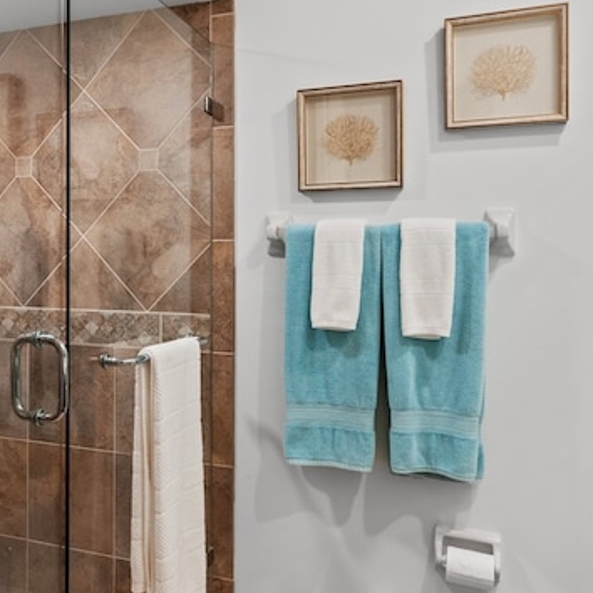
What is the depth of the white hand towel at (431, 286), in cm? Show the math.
Endpoints: (428, 218), (426, 339)
Actual span ≈ 29.2 cm
Apparent span = √((428 − 426)² + (339 − 218)²) = 121 px
Focal length ≈ 620 px
Depth = focal length × actual span / apparent span = 620 × 29.2 / 121 = 149.6 cm
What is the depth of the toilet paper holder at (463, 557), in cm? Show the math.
Endpoints: (434, 557), (502, 557)
Actual span ≈ 17.1 cm
Apparent span = 502 − 434 = 68 px
Depth = focal length × actual span / apparent span = 620 × 17.1 / 68 = 155.9 cm
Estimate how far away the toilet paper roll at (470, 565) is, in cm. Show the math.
Endpoints: (444, 563), (496, 573)
Actual span ≈ 12.6 cm
Apparent span = √((496 − 444)² + (573 − 563)²) = 53 px
Depth = focal length × actual span / apparent span = 620 × 12.6 / 53 = 147.4 cm
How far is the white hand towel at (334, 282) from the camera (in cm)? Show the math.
Endpoints: (340, 219), (334, 331)
Actual span ≈ 28.1 cm
Apparent span = √((340 − 334)² + (331 − 219)²) = 112 px
Depth = focal length × actual span / apparent span = 620 × 28.1 / 112 = 155.6 cm
